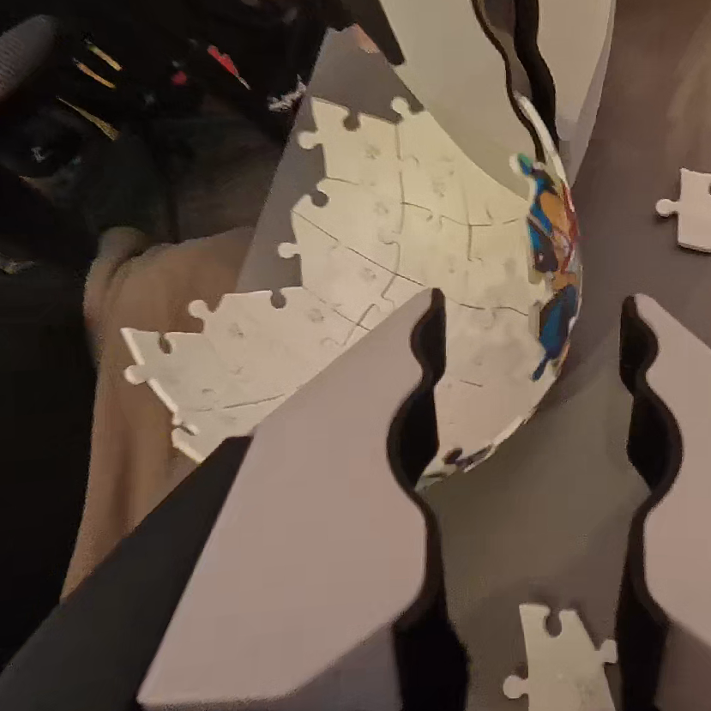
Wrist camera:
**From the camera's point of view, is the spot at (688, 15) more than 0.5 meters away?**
no

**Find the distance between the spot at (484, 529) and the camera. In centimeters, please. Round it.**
approximately 21 centimeters

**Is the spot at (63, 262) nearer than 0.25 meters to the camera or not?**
no

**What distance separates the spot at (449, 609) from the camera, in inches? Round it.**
approximately 8 inches

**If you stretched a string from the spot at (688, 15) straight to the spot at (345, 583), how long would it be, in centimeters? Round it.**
approximately 25 centimeters

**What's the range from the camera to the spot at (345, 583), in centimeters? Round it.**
approximately 8 centimeters

